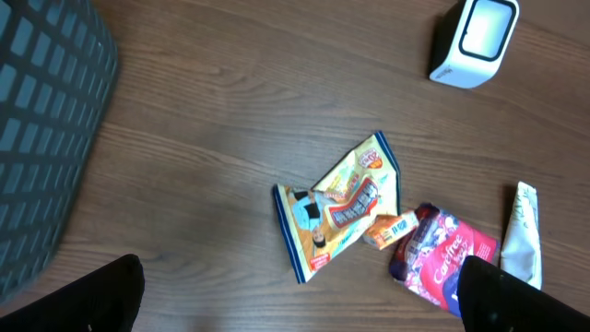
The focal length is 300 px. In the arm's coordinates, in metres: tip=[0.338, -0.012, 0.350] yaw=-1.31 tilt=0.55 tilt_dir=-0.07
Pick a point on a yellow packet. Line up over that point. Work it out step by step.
Yellow packet: at (328, 213)
Spot straight below the gripper: (248, 202)
Gap right in the image ≈ 0.109 m
Gap up in the image ≈ -0.013 m
Image right, in the arm's axes = (cos(yaw), sin(yaw)) = (cos(-1.31), sin(-1.31)) = (0.258, -0.966)
Image up, in the arm's axes = (-sin(yaw), cos(yaw)) = (0.966, 0.258)
Move = gap right × image right + gap up × image up = 0.109 × (0.258, -0.966) + (-0.013) × (0.966, 0.258) = (0.016, -0.109) m
New position = tip + move = (0.338, -0.012) + (0.016, -0.109) = (0.354, -0.121) m
Distance to move = √(0.016² + (-0.109)²) = 0.110 m
Lined up before moving (within 0.02 m)? 0.110 ≥ 0.02, so no
